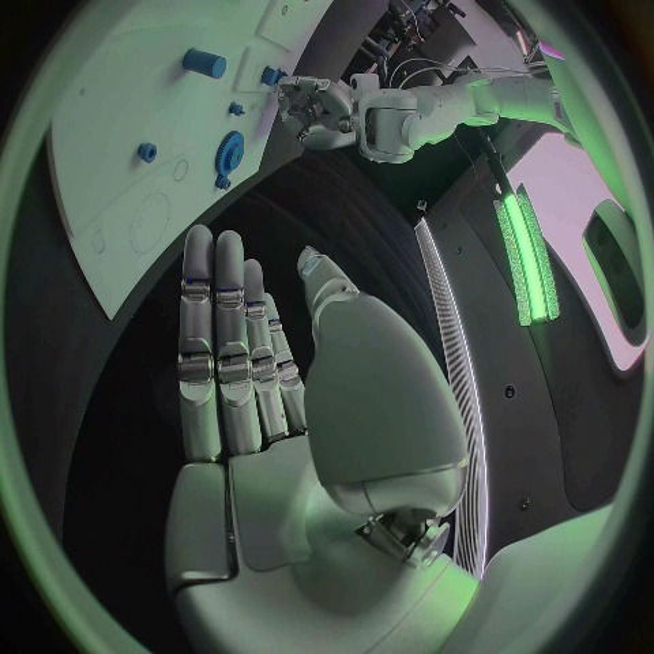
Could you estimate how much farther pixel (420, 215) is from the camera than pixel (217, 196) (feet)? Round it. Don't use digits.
eight feet
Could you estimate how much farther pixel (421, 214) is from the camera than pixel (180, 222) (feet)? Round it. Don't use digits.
eight feet
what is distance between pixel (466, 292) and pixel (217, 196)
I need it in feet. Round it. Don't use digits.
eight feet
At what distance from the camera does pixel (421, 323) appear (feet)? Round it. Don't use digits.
five feet
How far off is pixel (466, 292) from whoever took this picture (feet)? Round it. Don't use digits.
five feet
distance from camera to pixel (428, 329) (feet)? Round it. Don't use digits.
five feet
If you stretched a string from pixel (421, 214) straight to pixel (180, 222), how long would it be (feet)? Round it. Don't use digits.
twelve feet
